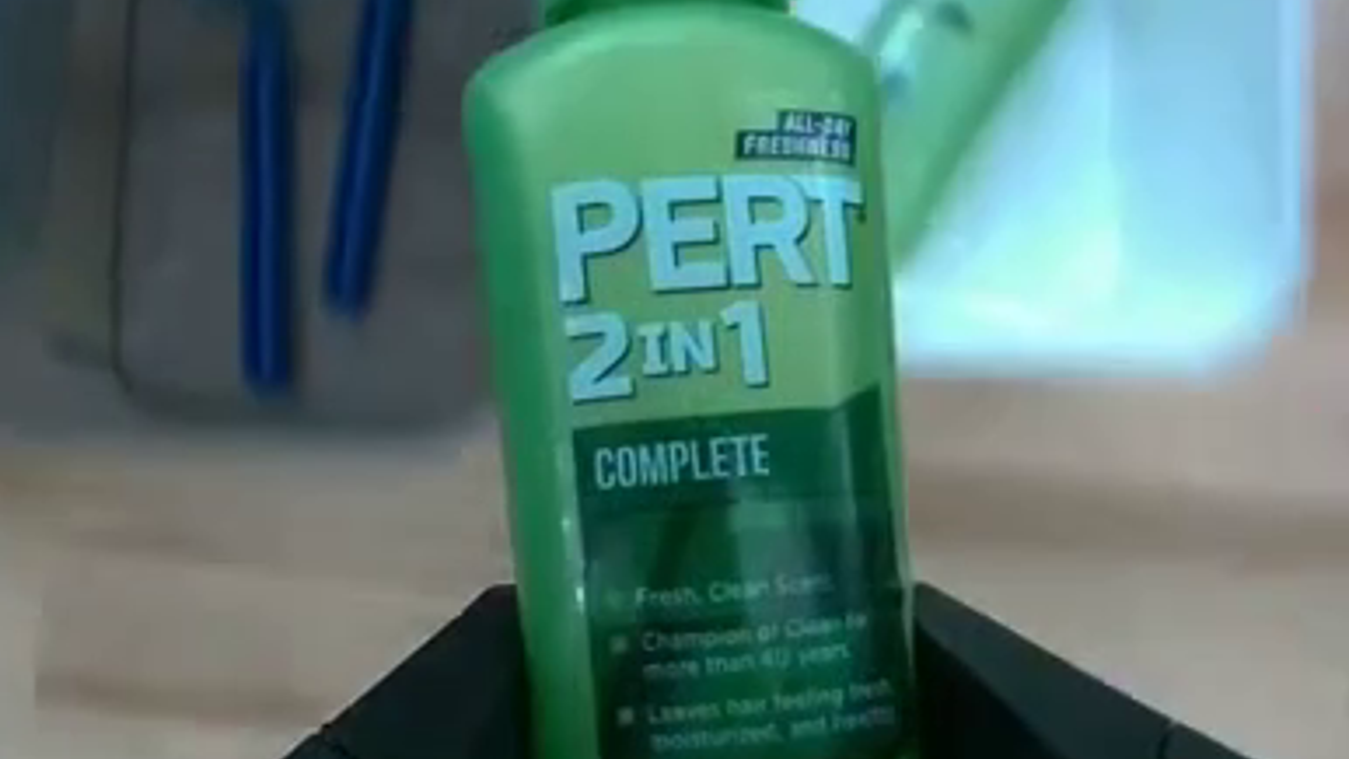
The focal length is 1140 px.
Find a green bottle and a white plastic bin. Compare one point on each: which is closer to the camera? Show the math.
Green bottle: pixel (672, 124), depth ~ 8.9 cm
White plastic bin: pixel (1113, 257), depth ~ 28.3 cm
Depths: 8.9 < 28.3
Answer: green bottle
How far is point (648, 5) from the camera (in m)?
0.093
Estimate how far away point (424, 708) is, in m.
0.079
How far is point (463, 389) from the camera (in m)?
0.301
